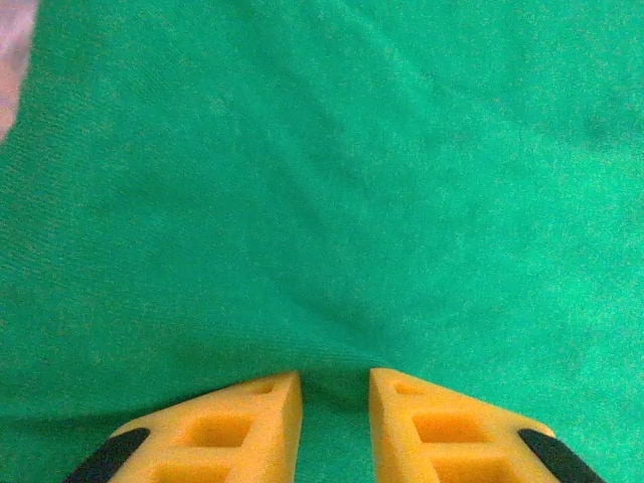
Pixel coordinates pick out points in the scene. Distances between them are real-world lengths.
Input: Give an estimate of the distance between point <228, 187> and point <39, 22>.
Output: 45 millimetres
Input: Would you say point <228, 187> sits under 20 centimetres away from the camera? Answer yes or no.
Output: Yes
